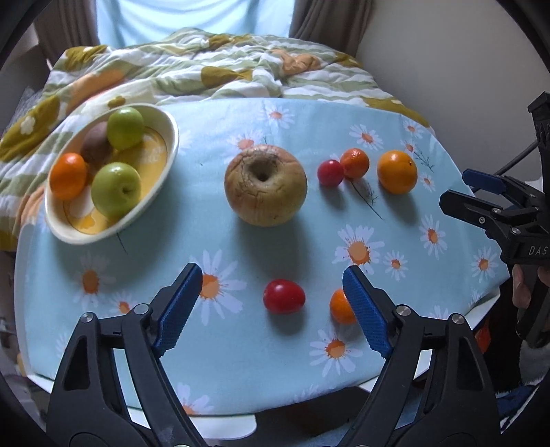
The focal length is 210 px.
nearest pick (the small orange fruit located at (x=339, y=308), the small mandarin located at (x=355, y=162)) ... The small orange fruit.
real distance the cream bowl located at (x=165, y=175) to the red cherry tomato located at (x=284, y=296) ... 15 cm.
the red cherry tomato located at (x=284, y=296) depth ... 16 cm.
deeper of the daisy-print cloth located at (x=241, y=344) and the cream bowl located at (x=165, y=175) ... The cream bowl.
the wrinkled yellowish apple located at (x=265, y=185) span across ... 7 cm.
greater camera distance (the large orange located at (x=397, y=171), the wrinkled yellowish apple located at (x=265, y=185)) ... The large orange.
